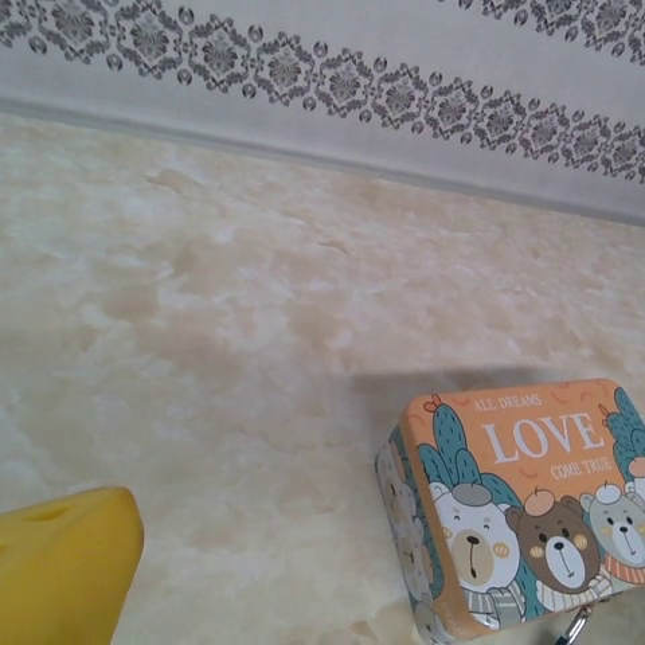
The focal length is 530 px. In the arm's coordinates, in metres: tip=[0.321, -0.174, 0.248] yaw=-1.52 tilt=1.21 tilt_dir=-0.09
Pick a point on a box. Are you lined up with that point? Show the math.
Box: pixel (532, 496)
Going straight down, the gripper lands: below the image
Error right in the image ≈ 0.136 m
Error up in the image ≈ 0.091 m
Image right, in the arm's axes = (cos(yaw), sin(yaw)) = (cos(-1.52), sin(-1.52)) = (0.051, -0.999)
Image up, in the arm's axes = (-sin(yaw), cos(yaw)) = (0.999, 0.051)
Move = error right * image right + error up * image up = 0.136 * (0.051, -0.999) + 0.091 * (0.999, 0.051) = (0.098, -0.131) m
Target = tip + move = (0.321, -0.174) + (0.098, -0.131) = (0.419, -0.305) m
Length of the move = sqrt(0.098^2 + (-0.131)^2) = 0.164 m
Lined up (within 0.02 m)? 0.164 >= 0.02, so no
